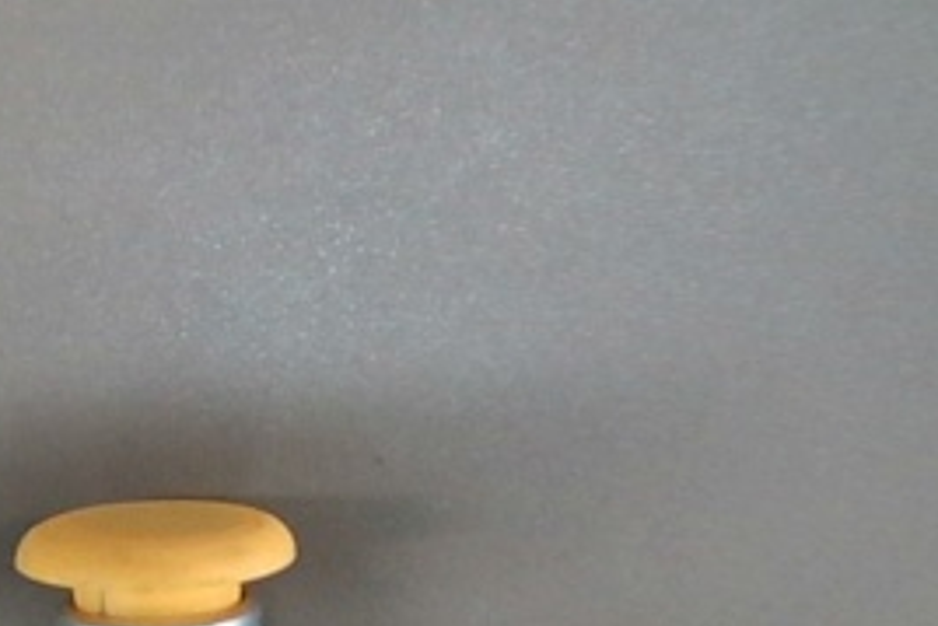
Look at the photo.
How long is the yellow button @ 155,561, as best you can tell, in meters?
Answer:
~0.039 m
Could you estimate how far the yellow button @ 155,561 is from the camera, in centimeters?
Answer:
~19.1 cm
